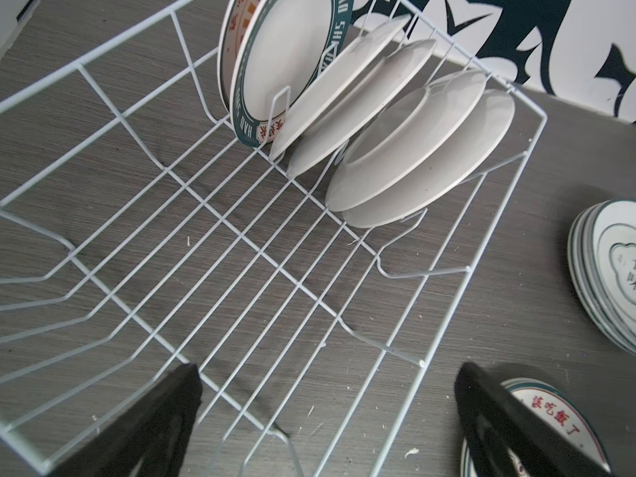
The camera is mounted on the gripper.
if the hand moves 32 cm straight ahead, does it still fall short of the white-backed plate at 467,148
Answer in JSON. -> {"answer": false}
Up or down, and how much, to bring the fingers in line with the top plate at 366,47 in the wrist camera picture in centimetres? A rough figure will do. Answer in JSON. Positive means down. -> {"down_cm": -11}
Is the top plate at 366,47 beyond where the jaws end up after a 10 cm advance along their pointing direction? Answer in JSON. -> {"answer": true}
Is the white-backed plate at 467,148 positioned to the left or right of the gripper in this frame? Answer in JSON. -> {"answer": "right"}
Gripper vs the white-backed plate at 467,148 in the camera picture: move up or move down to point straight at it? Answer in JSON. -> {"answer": "up"}
